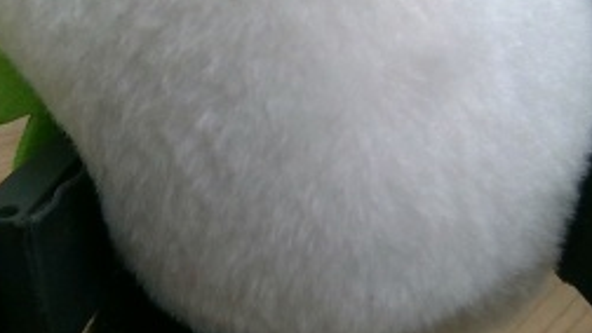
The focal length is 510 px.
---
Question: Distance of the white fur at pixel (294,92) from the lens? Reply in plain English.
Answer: It's about 6.7 centimetres away.

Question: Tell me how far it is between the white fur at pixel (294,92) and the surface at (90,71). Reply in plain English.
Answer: 2.9 centimetres or so.

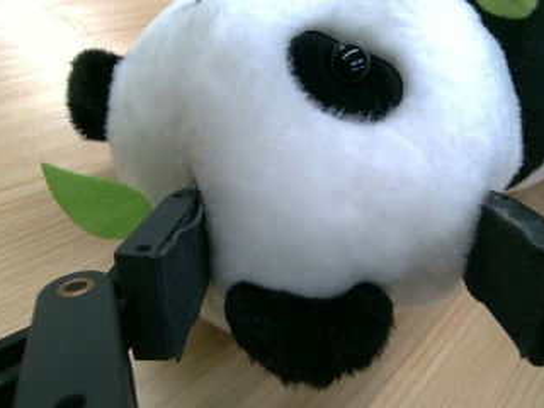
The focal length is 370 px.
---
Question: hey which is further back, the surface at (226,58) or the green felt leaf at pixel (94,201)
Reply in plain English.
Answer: I'd go with the green felt leaf at pixel (94,201).

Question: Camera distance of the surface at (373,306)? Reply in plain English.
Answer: I'd estimate 7.7 centimetres.

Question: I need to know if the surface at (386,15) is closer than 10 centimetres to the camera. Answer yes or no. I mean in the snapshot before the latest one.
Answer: yes

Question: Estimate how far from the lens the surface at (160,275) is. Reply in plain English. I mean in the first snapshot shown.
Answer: The camera is 7.9 centimetres from the surface at (160,275).

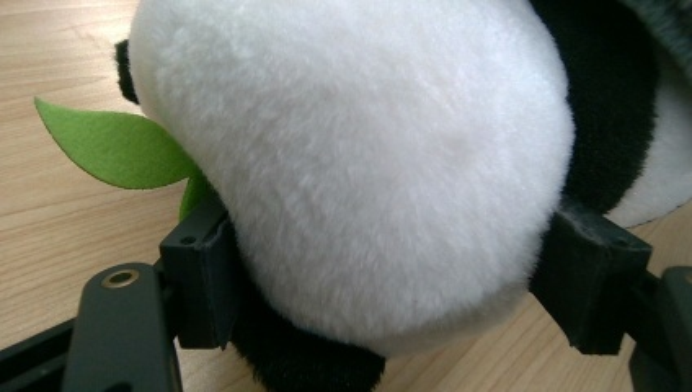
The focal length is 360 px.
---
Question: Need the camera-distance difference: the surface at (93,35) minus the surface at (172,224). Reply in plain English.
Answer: I'd say 5.9 centimetres.

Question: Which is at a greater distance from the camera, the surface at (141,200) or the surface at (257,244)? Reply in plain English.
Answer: I'd go with the surface at (141,200).

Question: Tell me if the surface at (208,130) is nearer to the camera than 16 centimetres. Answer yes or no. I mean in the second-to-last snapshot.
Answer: yes

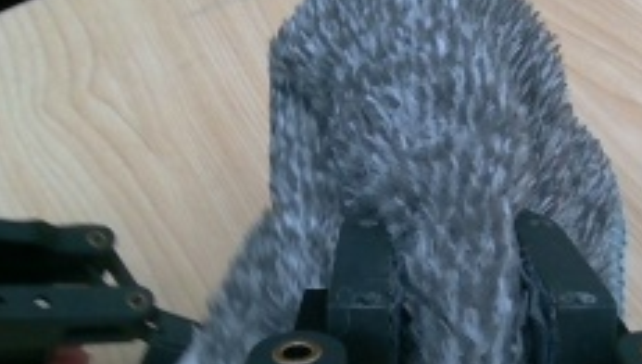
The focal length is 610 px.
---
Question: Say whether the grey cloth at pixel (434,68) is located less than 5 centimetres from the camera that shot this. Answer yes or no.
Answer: no

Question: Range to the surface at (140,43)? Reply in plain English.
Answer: 35.5 centimetres from the camera.

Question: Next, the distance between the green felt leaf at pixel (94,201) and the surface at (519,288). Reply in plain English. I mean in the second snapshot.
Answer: Approximately 13.9 centimetres.

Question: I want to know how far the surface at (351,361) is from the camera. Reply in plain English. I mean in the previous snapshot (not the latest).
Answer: Somewhere near 7.2 centimetres.

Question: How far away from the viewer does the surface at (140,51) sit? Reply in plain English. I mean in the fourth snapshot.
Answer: It's 35.1 centimetres away.

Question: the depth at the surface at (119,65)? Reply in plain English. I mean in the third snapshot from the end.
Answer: It's about 10.5 centimetres away.

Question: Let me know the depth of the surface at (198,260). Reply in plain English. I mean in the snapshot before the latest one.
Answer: That's 6.7 centimetres.

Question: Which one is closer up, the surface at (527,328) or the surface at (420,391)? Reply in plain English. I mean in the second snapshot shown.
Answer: The surface at (527,328).

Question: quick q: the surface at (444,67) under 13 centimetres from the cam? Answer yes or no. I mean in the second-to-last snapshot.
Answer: yes

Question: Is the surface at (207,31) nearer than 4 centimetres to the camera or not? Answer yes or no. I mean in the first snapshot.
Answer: no

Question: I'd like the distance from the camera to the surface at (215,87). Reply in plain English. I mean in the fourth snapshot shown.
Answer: Around 32.8 centimetres.

